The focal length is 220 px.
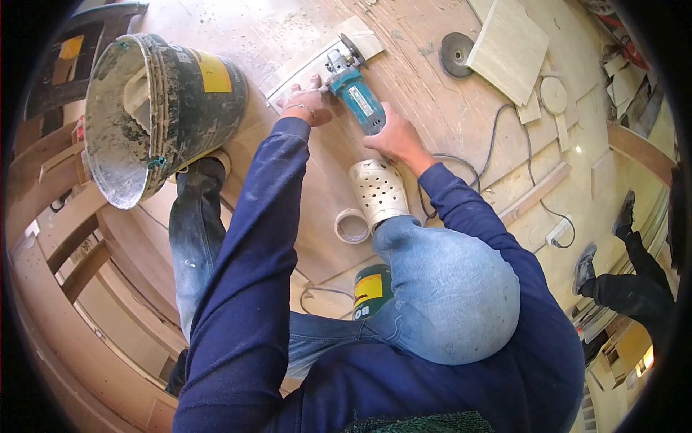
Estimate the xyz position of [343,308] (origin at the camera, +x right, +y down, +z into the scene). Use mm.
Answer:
(-16, 340, 800)

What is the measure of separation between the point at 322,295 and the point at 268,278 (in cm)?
62.9

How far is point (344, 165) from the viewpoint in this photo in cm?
52.6

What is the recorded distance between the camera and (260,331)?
15.9cm

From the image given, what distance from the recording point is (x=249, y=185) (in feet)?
0.753

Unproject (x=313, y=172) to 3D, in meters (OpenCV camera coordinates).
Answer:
(-0.086, -0.116, 0.555)

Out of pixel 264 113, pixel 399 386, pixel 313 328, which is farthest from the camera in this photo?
pixel 264 113

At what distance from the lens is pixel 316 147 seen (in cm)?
52.4

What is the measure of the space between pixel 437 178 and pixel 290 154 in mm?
235

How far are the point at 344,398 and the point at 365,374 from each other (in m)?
0.048

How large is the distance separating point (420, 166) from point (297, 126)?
8.41 inches

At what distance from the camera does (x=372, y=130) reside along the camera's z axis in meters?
0.407

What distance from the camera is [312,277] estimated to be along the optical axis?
0.738 meters

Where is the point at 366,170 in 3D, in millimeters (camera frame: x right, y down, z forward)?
(41, -102, 476)

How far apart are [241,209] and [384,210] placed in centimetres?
34.4

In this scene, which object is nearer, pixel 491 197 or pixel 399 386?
pixel 399 386

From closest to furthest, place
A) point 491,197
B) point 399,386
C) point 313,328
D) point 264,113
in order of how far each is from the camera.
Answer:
1. point 399,386
2. point 313,328
3. point 264,113
4. point 491,197

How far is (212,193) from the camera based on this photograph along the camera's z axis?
44.8 centimetres

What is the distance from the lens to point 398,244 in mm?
388

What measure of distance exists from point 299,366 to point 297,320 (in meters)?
0.099

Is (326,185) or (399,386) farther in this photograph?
(326,185)

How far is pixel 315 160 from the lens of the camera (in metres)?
0.539
